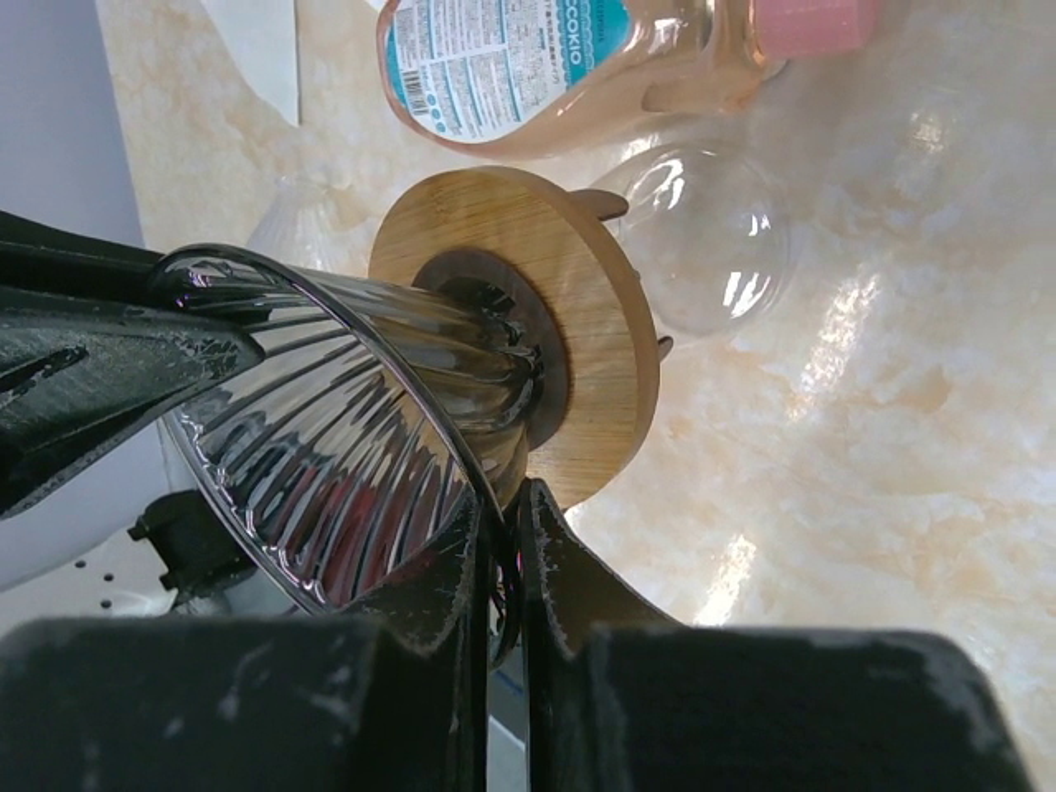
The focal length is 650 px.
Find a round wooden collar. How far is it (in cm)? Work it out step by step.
Location: (507, 213)
Opposite edges: (443, 173), (648, 430)
Span in the image = sqrt((648 - 443)**2 + (430 - 173)**2) = 329 px
Physical span ~ 8.6 cm
Distance from the camera = focal length * physical span / span in the image = 650 * 8.6 / 329 = 17.0 cm
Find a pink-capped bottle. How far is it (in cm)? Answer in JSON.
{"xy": [497, 78], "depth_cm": 25.7}
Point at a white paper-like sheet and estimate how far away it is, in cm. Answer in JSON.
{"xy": [258, 28], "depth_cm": 41.5}
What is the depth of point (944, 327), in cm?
23.7
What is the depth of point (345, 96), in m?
0.388
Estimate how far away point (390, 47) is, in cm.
28.4
